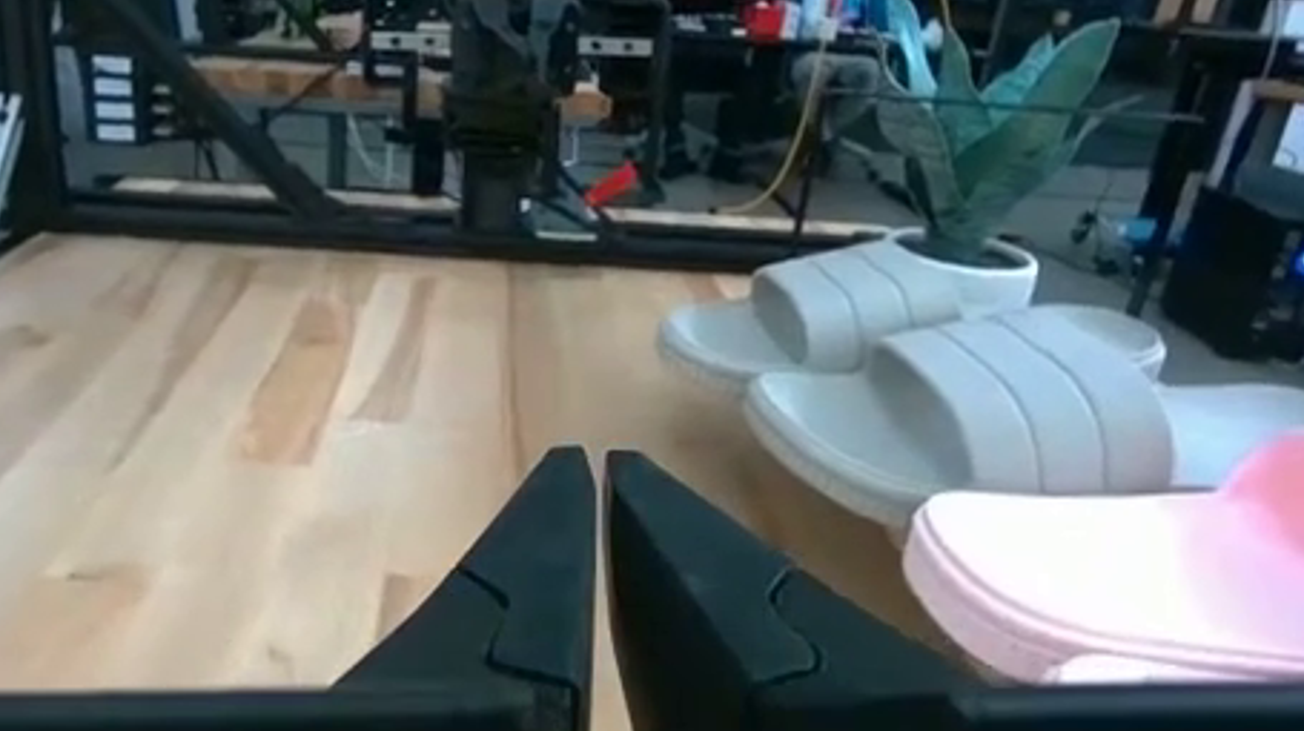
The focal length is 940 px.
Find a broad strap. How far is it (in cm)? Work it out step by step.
Position in the image: (835, 299)
Endpoints: (763, 328), (950, 286)
Span in the image = sqrt((950 - 763)^2 + (328 - 286)^2) = 192 px
Physical span ≈ 9.0 cm
Distance = focal length * physical span / span in the image = 940 * 9.0 / 192 = 44.1 cm
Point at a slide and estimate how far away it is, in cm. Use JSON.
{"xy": [995, 402], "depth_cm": 34.4}
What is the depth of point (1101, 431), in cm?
33.7
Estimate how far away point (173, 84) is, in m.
0.724
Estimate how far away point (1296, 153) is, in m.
3.414
